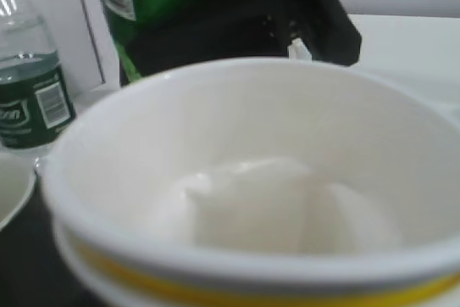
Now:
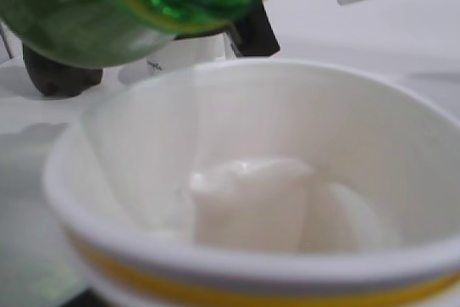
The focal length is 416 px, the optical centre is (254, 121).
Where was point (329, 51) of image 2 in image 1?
[395, 80]
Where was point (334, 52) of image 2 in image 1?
[400, 81]
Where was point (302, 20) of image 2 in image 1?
[368, 51]
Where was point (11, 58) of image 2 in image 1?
[104, 82]
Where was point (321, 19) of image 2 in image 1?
[386, 51]
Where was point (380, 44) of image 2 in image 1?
[448, 74]
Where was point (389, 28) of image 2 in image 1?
[456, 59]
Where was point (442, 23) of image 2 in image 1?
out of view
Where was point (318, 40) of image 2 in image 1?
[384, 70]
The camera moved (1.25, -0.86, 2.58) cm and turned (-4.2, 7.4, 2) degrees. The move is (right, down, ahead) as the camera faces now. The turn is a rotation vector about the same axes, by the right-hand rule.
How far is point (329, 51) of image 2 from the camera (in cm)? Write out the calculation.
In image 1: (395, 80)
Lens distortion: small
With the camera's turn undone = (395, 80) rotated by (4.2, -7.4, -2) degrees = (336, 47)
Disparity in x = 336 - 329 = 7 px, too small to triangulate
Estimated depth ≈ 41.6 cm
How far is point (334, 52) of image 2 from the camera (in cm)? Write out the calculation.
In image 1: (400, 81)
Lens distortion: small
With the camera's turn undone = (400, 81) rotated by (4.2, -7.4, -2) degrees = (341, 48)
Disparity in x = 341 - 334 = 7 px, too small to triangulate
Estimated depth ≈ 41.3 cm
